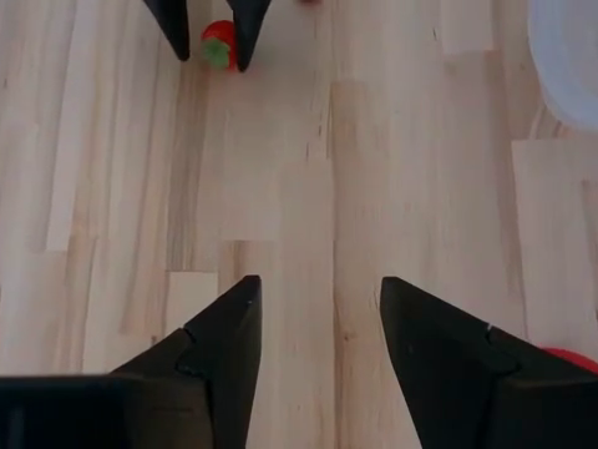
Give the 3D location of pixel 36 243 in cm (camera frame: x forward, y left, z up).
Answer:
(35.3, 23.7, -1.7)

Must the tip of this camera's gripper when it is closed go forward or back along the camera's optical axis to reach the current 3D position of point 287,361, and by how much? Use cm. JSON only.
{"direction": "forward", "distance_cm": 19.9}

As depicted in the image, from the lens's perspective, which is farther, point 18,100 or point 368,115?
point 18,100

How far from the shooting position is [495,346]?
68 millimetres

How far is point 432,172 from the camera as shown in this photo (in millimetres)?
326

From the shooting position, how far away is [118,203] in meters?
0.35

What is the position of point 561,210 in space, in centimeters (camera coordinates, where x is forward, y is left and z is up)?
(30.9, -19.8, 1.1)

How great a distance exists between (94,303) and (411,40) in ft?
1.16

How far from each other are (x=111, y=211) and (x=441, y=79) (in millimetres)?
306

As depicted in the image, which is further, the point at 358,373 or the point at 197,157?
the point at 197,157

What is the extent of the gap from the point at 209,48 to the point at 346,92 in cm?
12.2

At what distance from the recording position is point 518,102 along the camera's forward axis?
0.33m

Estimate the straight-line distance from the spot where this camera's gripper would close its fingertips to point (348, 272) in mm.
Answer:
211

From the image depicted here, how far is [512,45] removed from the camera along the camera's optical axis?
0.34 meters

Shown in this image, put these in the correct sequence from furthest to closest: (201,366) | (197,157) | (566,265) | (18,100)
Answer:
(18,100) > (197,157) > (566,265) > (201,366)

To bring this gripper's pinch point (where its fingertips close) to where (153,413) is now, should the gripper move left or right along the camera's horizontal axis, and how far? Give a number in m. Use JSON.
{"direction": "left", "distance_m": 0.021}

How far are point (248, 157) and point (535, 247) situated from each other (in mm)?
236

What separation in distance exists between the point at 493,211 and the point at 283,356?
0.20 metres

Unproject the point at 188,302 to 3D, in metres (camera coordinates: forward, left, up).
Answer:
(0.326, 0.090, -0.064)

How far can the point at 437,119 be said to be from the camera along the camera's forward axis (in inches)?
13.19

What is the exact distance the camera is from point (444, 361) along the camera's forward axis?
0.07 meters

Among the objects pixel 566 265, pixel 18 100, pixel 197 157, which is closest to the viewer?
pixel 566 265

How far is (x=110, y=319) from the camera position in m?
0.33

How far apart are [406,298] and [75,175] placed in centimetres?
36.2

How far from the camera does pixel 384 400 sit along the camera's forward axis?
295 mm

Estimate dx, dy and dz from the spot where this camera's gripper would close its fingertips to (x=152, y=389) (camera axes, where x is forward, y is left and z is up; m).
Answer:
(-0.070, 0.021, 0.004)

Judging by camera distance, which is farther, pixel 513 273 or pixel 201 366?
pixel 513 273
